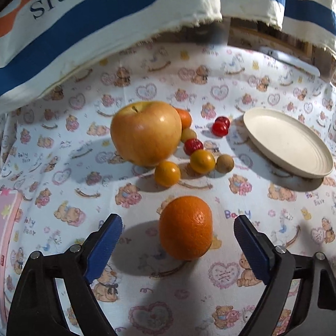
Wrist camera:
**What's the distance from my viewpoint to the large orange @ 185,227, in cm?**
9.7 cm.

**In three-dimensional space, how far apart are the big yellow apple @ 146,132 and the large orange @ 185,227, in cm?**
9.5 cm.

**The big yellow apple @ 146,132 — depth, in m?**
0.146 m.

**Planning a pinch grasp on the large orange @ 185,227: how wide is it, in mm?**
38 mm.

